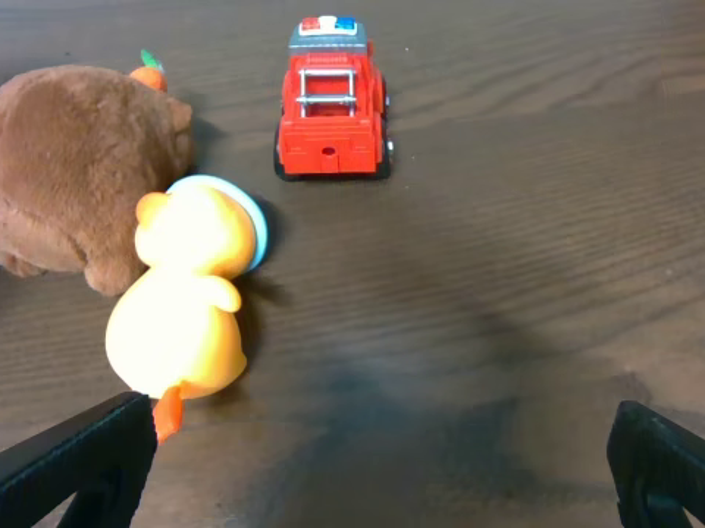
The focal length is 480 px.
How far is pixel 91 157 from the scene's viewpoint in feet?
0.685

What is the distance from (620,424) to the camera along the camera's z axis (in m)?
0.089

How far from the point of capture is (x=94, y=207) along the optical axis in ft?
0.690

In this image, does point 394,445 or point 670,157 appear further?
point 670,157

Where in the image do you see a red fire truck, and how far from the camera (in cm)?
(332, 100), 23.4 cm

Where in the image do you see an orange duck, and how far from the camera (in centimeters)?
(185, 299), 18.9 centimeters

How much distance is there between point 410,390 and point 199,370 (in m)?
0.088

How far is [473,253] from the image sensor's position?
248mm

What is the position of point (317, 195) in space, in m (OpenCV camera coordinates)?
(-0.019, -0.039, 0.276)

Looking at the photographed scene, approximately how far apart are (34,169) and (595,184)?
28.1 centimetres

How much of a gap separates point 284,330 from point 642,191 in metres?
0.217

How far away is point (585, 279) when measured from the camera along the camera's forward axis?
235 mm

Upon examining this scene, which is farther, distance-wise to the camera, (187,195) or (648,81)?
(648,81)

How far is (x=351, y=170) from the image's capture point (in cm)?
25.7

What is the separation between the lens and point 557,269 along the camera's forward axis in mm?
239

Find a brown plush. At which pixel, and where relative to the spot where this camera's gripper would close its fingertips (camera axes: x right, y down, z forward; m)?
[63,167], offset (-0.124, -0.075, 0.108)

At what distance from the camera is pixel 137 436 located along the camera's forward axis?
0.305ft

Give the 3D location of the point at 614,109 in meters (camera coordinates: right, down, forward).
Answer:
(0.176, -0.104, 0.310)

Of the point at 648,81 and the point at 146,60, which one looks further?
the point at 648,81

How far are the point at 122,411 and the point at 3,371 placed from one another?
0.586ft
